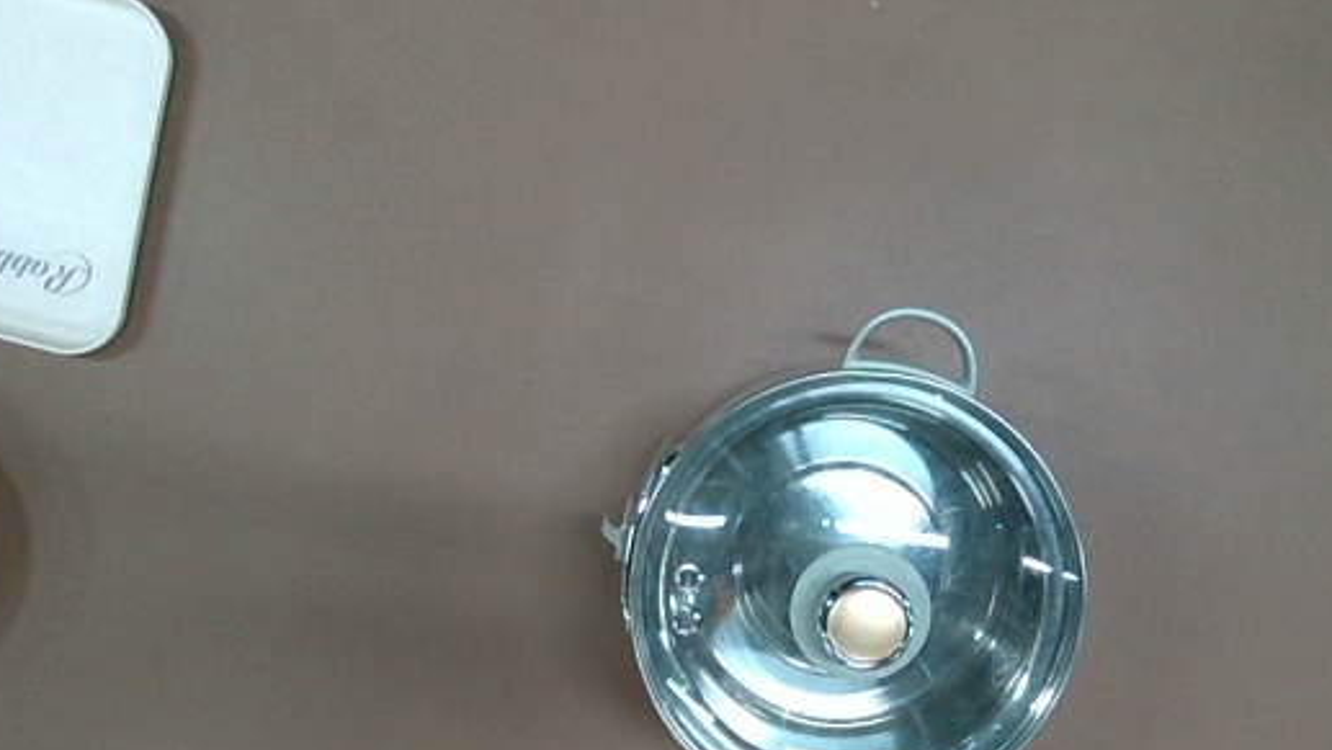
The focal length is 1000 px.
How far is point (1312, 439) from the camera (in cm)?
65.7
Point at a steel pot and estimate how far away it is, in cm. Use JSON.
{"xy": [851, 557], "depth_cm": 48.9}
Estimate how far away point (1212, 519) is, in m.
0.661
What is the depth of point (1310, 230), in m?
0.642
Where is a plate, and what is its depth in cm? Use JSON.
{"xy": [68, 60], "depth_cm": 60.0}
